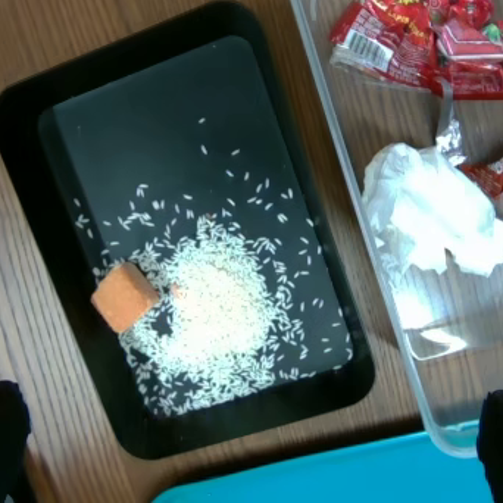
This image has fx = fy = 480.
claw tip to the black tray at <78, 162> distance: 29 cm.
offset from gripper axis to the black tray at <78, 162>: 13 cm left and 3 cm down.
